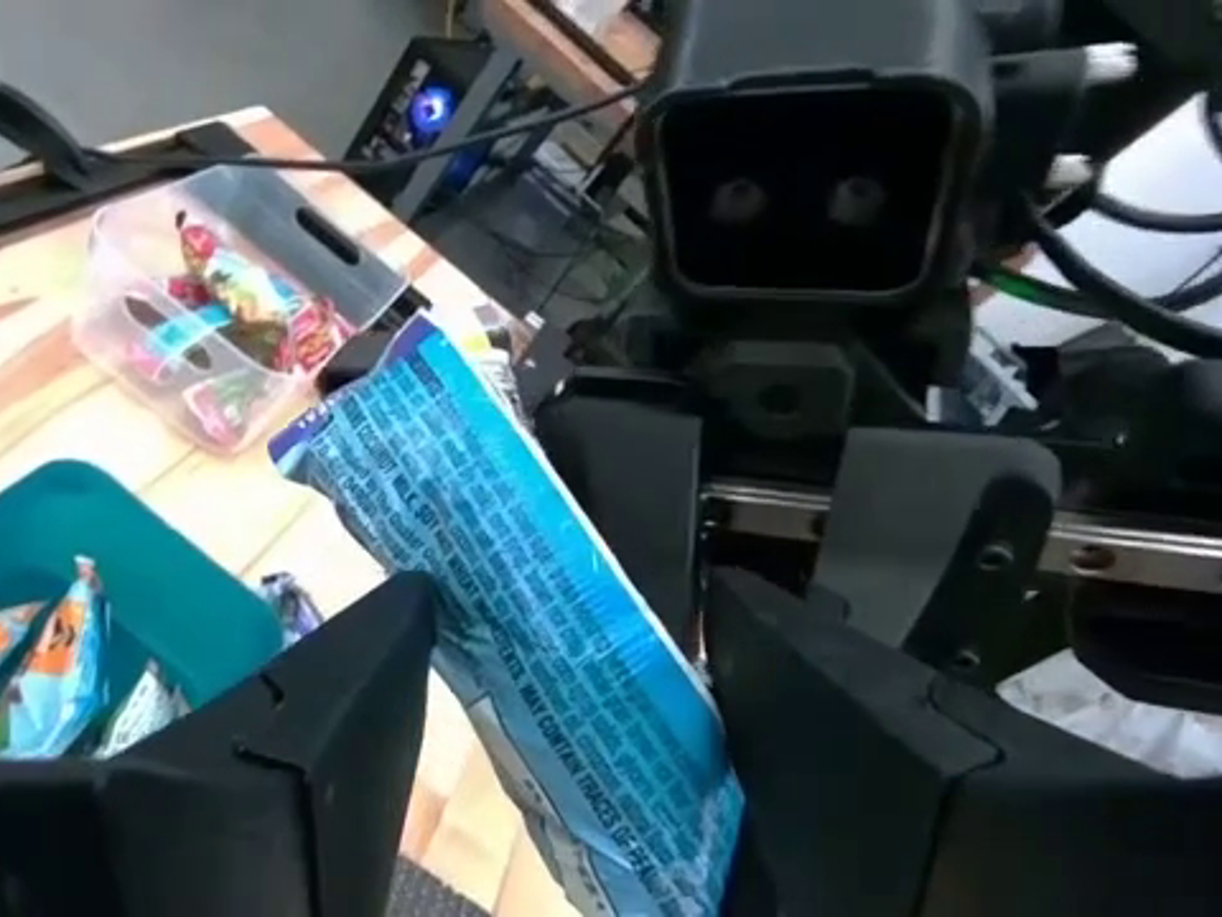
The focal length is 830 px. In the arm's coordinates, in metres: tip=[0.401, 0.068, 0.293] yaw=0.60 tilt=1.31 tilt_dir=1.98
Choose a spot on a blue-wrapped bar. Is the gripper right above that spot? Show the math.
Blue-wrapped bar: pixel (530, 612)
Spot straight below the gripper: below the picture
Offset right in the picture ≈ -0.008 m
Offset up in the picture ≈ -0.005 m (measured parallel to the ground, though from here the point appears above the landing spot)
Picture right, in the arm's axes = (cos(yaw), sin(yaw)) = (cos(0.60), sin(0.60)) = (0.825, 0.565)
Picture up, in the arm's axes = (-sin(yaw), cos(yaw)) = (-0.565, 0.825)
Move = offset right × picture right + offset up × picture up = -0.008 × (0.825, 0.565) + (-0.005) × (-0.565, 0.825) = (-0.004, -0.009) m
New position = tip + move = (0.401, 0.068) + (-0.004, -0.009) = (0.397, 0.059) m
Distance to move = √((-0.004)² + (-0.009)²) = 0.010 m
Lined up (within 0.02 m)? 0.010 < 0.02, so yes
